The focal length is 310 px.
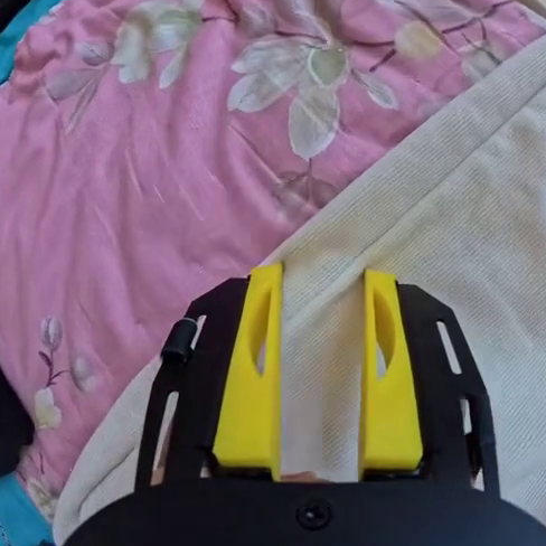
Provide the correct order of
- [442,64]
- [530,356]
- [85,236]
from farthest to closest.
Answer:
[85,236] > [442,64] > [530,356]

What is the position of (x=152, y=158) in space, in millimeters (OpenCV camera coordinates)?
(-84, -76, 200)

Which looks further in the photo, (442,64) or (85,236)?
(85,236)

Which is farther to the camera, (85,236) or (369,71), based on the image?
(85,236)

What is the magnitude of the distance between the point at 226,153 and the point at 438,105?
0.446 ft

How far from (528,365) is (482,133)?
0.13 m

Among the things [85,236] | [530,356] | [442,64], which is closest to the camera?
[530,356]

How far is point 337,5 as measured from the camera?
17.0cm

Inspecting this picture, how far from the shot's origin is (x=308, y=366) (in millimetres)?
159

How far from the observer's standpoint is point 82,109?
8.53 inches

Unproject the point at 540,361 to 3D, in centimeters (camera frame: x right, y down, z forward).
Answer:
(14.2, 5.0, 12.5)

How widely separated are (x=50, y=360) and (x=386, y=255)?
272 mm

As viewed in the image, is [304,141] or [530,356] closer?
[530,356]

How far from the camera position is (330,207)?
0.16 meters

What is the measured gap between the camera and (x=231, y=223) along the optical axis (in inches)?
7.39

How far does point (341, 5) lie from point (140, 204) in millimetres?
196

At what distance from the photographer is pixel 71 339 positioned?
0.22 m

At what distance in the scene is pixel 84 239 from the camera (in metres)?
0.21

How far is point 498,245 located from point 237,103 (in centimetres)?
18.1

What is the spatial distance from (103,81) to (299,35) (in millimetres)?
160

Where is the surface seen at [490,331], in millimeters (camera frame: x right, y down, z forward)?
(112, 32, 137)

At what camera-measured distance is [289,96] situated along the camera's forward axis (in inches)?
7.15

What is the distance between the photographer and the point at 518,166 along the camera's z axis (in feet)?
0.44
